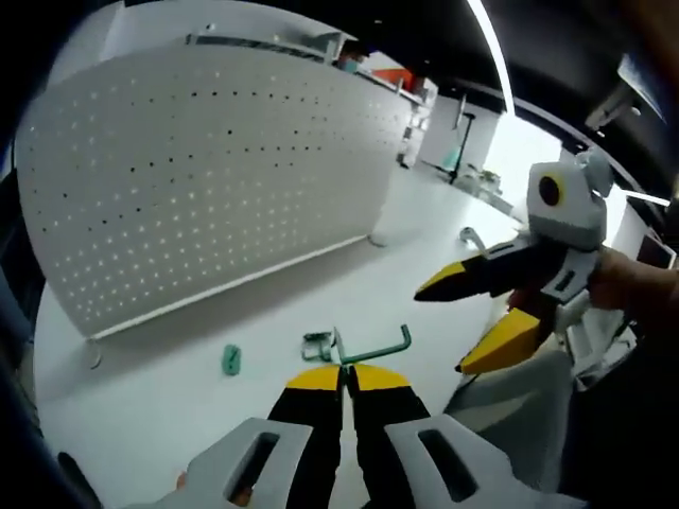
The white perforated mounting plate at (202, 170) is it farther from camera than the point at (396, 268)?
no
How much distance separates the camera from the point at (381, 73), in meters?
approx. 2.943 m
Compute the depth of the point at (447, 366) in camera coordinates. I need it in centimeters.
approx. 31.7 cm
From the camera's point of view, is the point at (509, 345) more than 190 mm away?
no
